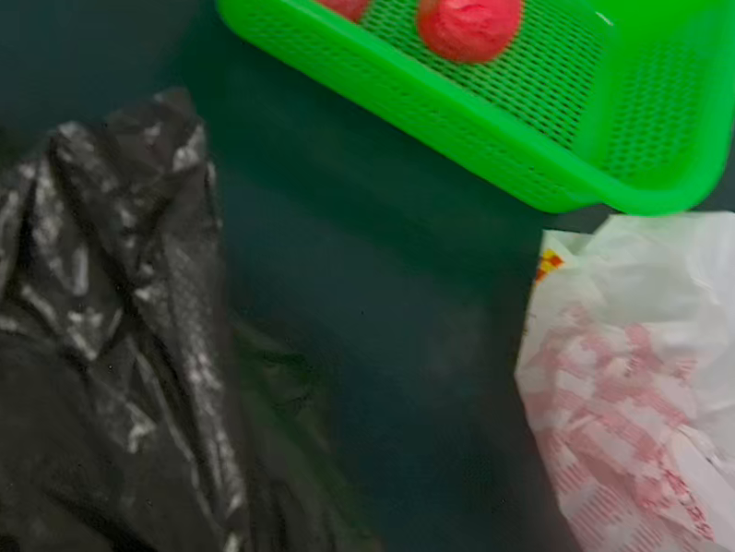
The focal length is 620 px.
[request] How far away from the viewer does the spot at 405,139 sit, in cm? Just the number.
[reply] 49.0
[request] How far away from the viewer does the spot at 634,97 sit, in cm? Just the number.
[reply] 54.3
[request] How far away from the viewer does the spot at 460,2 sit, in cm? Just the number.
[reply] 46.2
[request] How far away from the viewer does the spot at 84,1 sit, in cm? Just the number.
[reply] 41.7
[request] How far away from the viewer does the spot at 450,426 sit, in cm? Just the number.
[reply] 43.6
[request] How far away from the viewer does the spot at 661,421 sit, in cm? Just the number.
[reply] 39.5
[request] Say how far the spot at 450,426 is from the spot at 460,2. (in cm) Just the number.
[reply] 27.6
